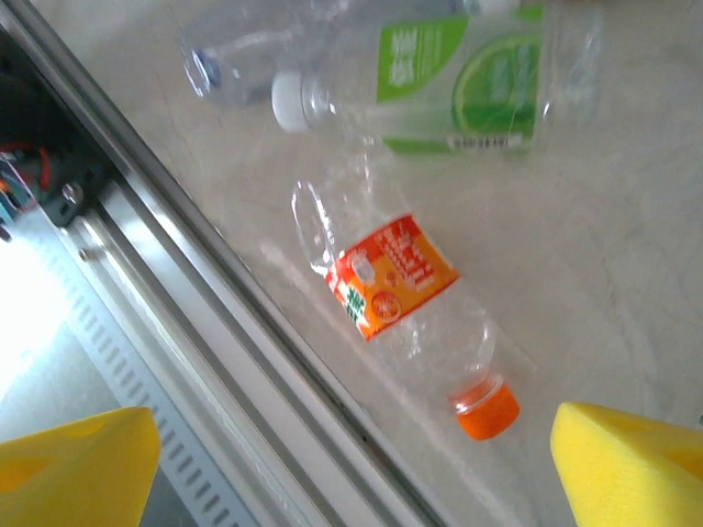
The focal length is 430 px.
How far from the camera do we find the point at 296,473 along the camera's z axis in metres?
0.27

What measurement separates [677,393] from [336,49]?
244mm

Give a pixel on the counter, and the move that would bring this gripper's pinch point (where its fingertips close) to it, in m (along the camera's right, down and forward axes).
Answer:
(615, 254), offset (0.135, -0.041, 0.124)

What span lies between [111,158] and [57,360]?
170 millimetres

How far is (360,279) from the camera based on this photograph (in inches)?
7.99

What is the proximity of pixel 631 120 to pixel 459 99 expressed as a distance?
9.6 centimetres

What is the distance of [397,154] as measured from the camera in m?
0.26

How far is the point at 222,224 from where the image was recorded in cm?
29.7

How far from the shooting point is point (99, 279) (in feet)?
1.10

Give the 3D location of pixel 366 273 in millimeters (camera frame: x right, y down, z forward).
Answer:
(9, 4, 202)

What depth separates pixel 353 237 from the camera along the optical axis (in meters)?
0.26

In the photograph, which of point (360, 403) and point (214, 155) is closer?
point (360, 403)

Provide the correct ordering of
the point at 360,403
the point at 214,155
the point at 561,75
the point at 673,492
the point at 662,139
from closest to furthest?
the point at 673,492 → the point at 561,75 → the point at 662,139 → the point at 360,403 → the point at 214,155

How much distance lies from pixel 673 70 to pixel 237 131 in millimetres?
251

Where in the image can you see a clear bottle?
(247, 49)

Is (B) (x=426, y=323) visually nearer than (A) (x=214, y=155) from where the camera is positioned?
Yes

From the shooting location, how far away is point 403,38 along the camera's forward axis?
201mm

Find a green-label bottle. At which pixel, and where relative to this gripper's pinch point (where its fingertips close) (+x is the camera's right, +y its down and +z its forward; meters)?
[461,78], offset (0.050, -0.118, 0.098)

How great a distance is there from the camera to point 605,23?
0.22 metres

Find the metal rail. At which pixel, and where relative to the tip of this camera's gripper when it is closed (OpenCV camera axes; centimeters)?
(165, 275), offset (-13.3, -2.8, 21.9)

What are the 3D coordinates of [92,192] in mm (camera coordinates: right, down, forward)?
(-197, -56, 333)

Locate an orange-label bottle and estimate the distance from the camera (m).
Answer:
(400, 312), 0.197 m
